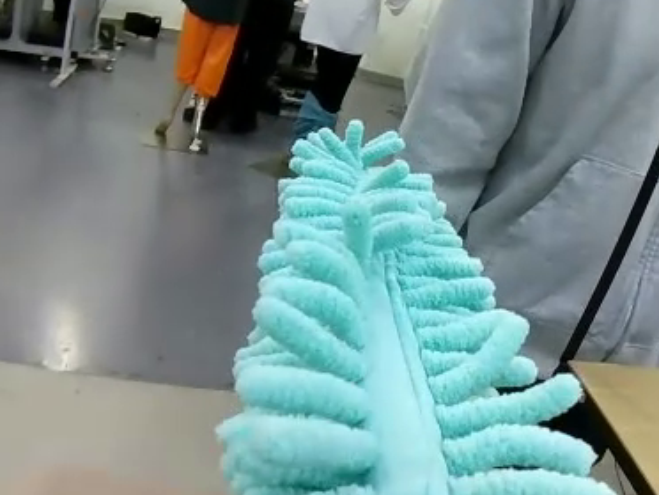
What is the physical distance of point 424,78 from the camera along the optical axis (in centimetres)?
66.5

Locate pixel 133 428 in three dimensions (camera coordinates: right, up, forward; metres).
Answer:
(-0.534, -0.491, 1.648)

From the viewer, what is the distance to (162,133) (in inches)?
140.13

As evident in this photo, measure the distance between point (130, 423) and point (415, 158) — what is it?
130.2cm

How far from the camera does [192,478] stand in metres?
1.55

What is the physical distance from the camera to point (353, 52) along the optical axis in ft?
10.38

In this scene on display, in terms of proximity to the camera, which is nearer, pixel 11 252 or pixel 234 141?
pixel 11 252

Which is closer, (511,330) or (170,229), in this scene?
(511,330)

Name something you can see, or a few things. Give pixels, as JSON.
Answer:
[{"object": "teal duster", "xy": [388, 400]}]

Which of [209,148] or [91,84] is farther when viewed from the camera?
[91,84]

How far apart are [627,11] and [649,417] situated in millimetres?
388

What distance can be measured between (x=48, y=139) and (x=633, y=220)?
332.7 centimetres

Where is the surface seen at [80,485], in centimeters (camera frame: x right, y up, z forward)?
(-18.5, -17.6, 43.1)

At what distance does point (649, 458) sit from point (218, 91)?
369.7 centimetres

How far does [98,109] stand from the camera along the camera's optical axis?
12.322 ft

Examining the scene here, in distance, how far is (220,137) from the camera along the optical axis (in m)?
3.83

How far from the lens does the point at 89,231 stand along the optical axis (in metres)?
2.52

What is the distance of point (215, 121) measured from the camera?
392.2 centimetres
